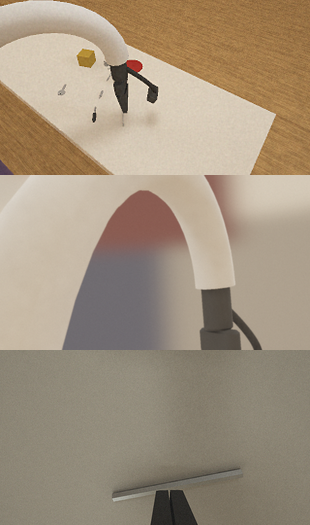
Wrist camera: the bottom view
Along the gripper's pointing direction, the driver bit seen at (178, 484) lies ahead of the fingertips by 0.016 meters.
